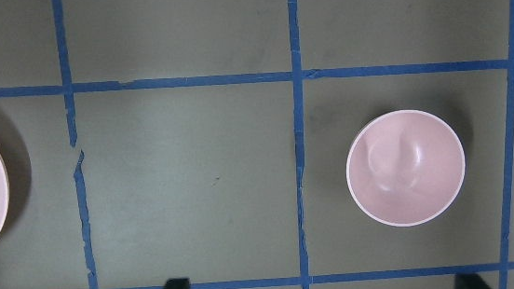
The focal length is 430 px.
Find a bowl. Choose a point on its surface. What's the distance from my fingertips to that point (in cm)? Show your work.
Where the fingertips would meet: at (320, 285), depth ≈ 16.0 cm
Bowl: at (407, 161), depth ≈ 47.7 cm
Ahead = object depth − fingertip depth = 47.7 − 16.0 = 31.7 cm
Right of the fingertips ≈ 12.0 cm
Down from the fingertips ≈ -2.3 cm
Distance = √(ahead² + right² + down²) = √(31.7² + 12.0² + (-2.3)²) = 34.0 cm
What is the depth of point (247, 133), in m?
0.468
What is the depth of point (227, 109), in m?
0.463
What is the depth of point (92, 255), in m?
0.483
